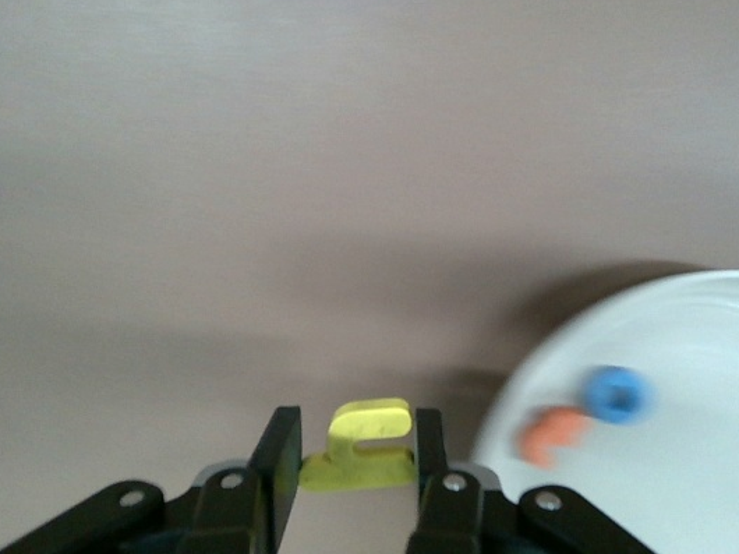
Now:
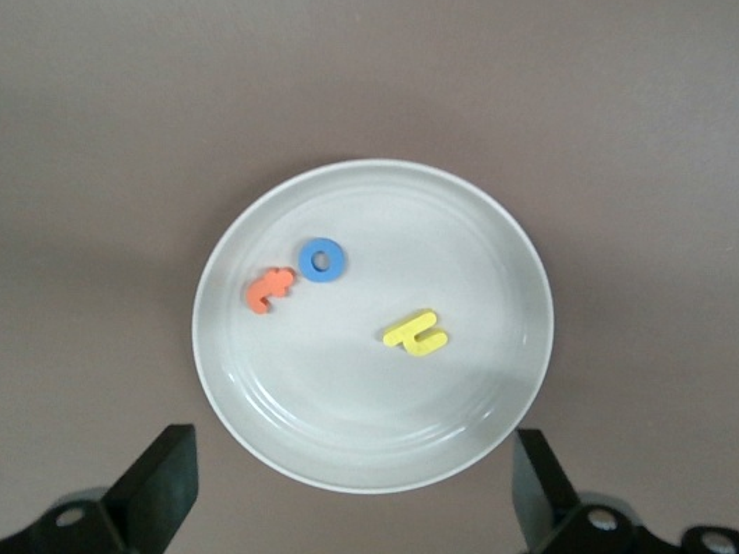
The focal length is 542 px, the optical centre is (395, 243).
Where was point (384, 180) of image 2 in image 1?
[711, 291]
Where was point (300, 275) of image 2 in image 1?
[593, 417]
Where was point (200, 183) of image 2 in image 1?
[459, 304]
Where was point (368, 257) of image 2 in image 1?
[677, 387]
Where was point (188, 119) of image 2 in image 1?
[448, 224]
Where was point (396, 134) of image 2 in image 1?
[713, 228]
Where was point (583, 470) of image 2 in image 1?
out of view
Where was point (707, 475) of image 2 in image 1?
out of view
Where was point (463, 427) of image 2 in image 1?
out of view
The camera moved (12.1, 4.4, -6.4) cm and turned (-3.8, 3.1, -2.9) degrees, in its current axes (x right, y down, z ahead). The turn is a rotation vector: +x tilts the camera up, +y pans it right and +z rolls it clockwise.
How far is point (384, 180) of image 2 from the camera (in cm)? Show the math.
In image 1: (711, 291)
Lens distortion: small
Without the rotation = (711, 291) rotated by (3.8, -3.1, 2.9) degrees = (670, 269)
Disparity in x = 670 - 384 = 286 px
Pixels from centre = 670 - 395 = 275 px
Depth = (focal length · move right - pixels from centre · move ahead) / disparity = (542 · 12.1 - 275 · (-6.4)) / 286 = (6558.2 - (-1760)) / 286 = 8318.2 / 286 = 29.1 cm
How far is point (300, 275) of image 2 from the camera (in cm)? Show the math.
In image 1: (593, 417)
Lens distortion: small
Without the rotation = (593, 417) rotated by (3.8, -3.1, 2.9) degrees = (549, 384)
Disparity in x = 549 - 300 = 249 px
Pixels from centre = 549 - 395 = 154 px
Depth = (focal length · move right - pixels from centre · move ahead) / disparity = (542 · 12.1 - 154 · (-6.4)) / 249 = (6558.2 - (-985.6)) / 249 = 7543.8 / 249 = 30.3 cm
